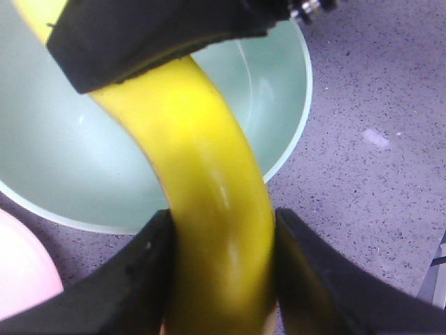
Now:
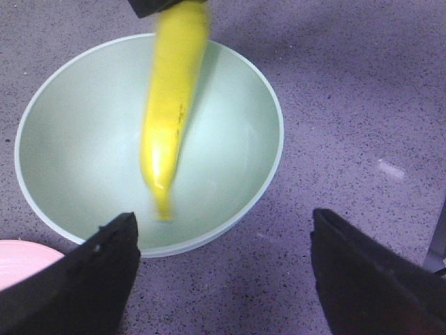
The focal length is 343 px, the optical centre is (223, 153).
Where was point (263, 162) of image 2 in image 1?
[272, 125]
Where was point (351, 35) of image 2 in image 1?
out of view
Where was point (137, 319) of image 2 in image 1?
hidden
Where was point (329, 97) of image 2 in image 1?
[348, 54]
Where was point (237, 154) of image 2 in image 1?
[239, 112]
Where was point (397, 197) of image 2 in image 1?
[414, 177]
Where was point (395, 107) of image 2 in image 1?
[422, 73]
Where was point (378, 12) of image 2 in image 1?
out of view
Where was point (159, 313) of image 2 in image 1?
hidden
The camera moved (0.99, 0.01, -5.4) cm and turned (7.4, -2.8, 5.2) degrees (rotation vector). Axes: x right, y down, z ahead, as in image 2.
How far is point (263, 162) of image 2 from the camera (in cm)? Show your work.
Same point in image 1: (272, 125)
Lens distortion: small
With the camera's turn undone = (272, 125) rotated by (-7.4, 2.8, -5.2) degrees = (288, 164)
Shift in x = 288 - 263 = 25 px
Pixels from centre = 288 - 223 = 65 px
Depth = (focal length * move right - pixels from centre * move ahead) / shift = (343 * 0.99 - 65 * (-5.4)) / 25 = (339.57 - (-351)) / 25 = 690.57 / 25 = 27.6 cm
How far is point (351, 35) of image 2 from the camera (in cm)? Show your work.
Same point in image 1: out of view, so can't triangulate
Depth ≈ 44.9 cm
